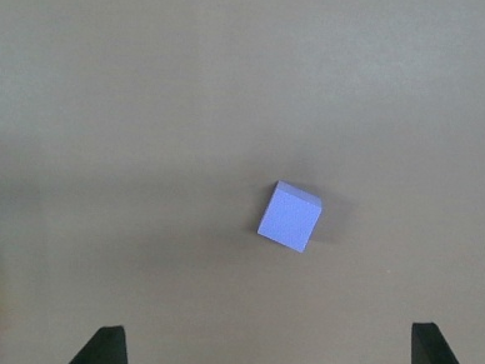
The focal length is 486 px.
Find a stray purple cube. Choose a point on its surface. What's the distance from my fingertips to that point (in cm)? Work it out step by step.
Where the fingertips would meet: pixel (270, 333), depth ≈ 16.4 cm
Stray purple cube: pixel (291, 216), depth ≈ 58.0 cm
Ahead = object depth − fingertip depth = 58.0 − 16.4 = 41.6 cm
Right of the fingertips ≈ -0.1 cm
Down from the fingertips ≈ 1.0 cm
Total distance = √(ahead² + right² + down²) = √(41.6² + (-0.1)² + 1.0²) = 41.6 cm
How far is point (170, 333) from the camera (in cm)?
65.9
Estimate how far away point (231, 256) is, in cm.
64.5
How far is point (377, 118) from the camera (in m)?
0.623
